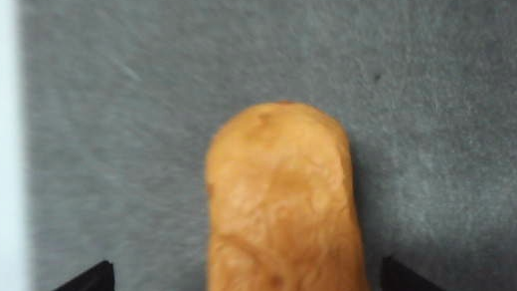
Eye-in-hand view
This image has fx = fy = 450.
the potato range from camera: 13 centimeters
shift to point the jaws at the potato: right 1 centimeter, then up 1 centimeter
